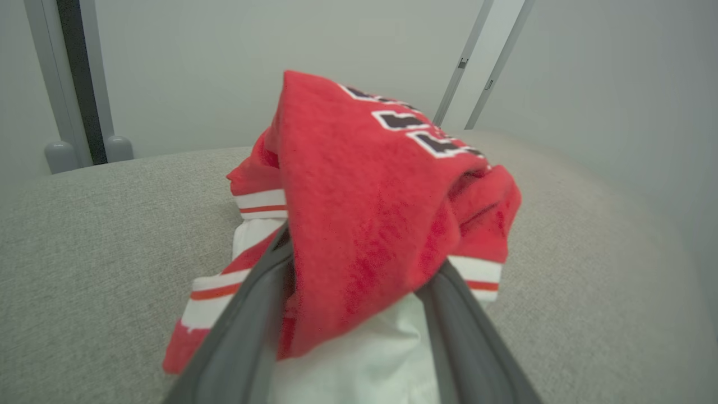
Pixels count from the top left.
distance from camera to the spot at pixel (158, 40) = 43.4 centimetres
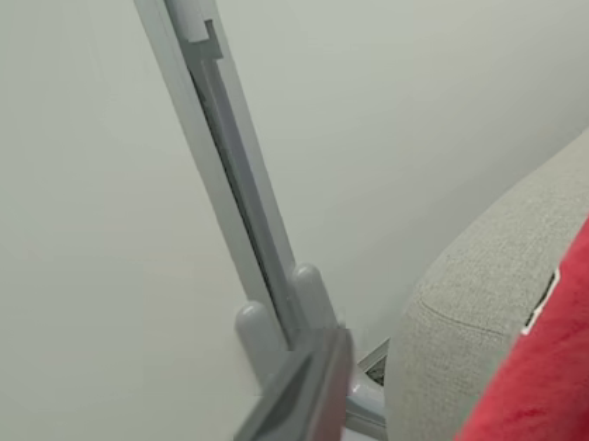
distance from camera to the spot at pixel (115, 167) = 63.4 centimetres
